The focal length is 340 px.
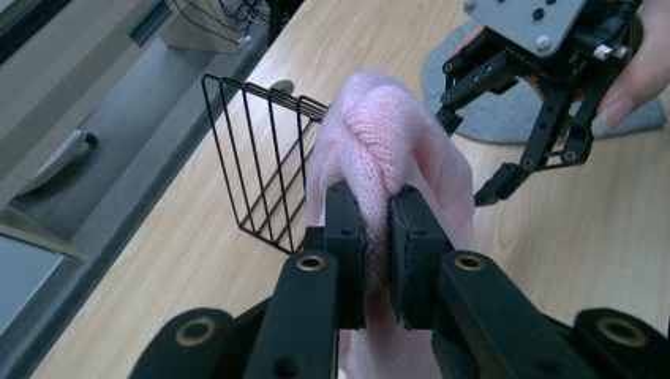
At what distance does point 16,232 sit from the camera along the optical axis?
3.722 feet

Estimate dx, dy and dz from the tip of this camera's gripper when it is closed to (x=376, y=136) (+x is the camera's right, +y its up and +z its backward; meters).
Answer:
(0.002, 0.022, 0.016)

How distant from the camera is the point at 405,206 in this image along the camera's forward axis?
90 mm

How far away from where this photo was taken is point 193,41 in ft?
5.835

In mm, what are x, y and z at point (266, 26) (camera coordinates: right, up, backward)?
(-354, 837, -1746)

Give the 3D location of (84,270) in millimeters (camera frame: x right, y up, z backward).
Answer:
(-955, -309, -1294)

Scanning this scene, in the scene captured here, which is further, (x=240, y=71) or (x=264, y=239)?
(x=240, y=71)

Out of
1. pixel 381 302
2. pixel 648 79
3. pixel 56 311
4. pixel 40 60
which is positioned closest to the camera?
pixel 381 302

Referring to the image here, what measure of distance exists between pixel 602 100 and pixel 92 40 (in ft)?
4.852

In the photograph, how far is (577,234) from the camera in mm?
329

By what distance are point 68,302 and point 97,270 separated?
0.138 metres

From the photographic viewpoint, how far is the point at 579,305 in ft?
0.988

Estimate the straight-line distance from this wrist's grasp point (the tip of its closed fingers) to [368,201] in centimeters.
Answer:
2.0

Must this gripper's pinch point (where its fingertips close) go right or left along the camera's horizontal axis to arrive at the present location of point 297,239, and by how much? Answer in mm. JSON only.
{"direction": "left", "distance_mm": 55}

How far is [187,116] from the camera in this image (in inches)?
61.82

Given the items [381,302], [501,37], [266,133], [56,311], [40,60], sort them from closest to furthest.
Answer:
[381,302]
[501,37]
[266,133]
[40,60]
[56,311]

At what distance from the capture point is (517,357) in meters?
0.048

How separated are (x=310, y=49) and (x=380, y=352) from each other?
1.878ft

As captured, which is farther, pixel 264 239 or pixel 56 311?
pixel 56 311

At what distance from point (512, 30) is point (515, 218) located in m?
0.221

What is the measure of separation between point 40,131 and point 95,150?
0.544 meters

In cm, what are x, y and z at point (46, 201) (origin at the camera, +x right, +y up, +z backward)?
(-133.1, -5.4, -156.6)

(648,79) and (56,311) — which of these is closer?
(648,79)

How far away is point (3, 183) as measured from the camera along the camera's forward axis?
1092mm

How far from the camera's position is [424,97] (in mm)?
463

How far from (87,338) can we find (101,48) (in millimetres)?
1162

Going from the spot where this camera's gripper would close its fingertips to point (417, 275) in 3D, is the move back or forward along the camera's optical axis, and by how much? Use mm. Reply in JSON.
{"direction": "back", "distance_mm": 35}
